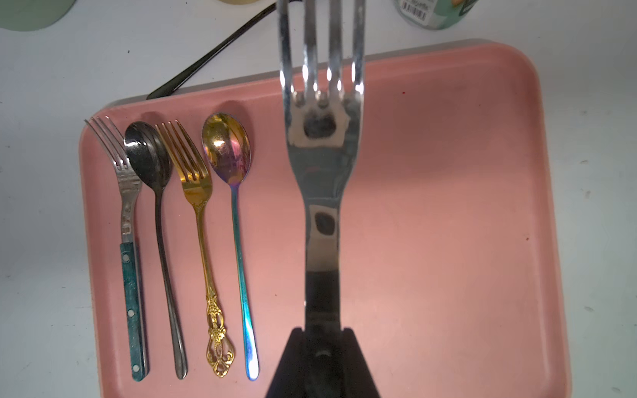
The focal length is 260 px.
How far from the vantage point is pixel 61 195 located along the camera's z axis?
252 mm

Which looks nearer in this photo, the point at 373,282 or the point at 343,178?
the point at 343,178

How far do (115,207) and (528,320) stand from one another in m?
0.36

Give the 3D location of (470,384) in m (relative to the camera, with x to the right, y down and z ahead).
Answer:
(0.120, 0.137, 0.203)

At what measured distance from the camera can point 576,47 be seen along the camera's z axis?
0.19 metres

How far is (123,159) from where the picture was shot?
0.24 meters

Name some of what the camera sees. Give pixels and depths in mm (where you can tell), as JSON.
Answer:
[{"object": "silver fork", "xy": [322, 159]}, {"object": "black spoon", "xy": [149, 156], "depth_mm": 224}, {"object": "teal-handled fork", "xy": [128, 207], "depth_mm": 237}, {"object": "pink tray", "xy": [448, 207], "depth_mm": 204}, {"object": "iridescent spoon", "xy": [226, 148], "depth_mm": 208}, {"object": "gold fork", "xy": [195, 191], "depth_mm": 227}]

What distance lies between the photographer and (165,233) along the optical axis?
0.24 m

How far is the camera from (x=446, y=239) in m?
0.20

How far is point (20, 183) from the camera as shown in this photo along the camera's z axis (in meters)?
0.26

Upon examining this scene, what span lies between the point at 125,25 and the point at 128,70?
0.04m

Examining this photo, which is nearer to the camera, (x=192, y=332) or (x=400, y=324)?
(x=400, y=324)

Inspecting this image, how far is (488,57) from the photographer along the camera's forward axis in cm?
19.8

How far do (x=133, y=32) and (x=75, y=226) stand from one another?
181 millimetres

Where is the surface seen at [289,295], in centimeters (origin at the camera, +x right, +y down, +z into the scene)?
(-2.5, 7.7, 22.1)

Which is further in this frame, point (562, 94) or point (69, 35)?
point (69, 35)

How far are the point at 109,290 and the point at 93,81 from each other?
18.5cm

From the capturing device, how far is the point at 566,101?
19.3 centimetres
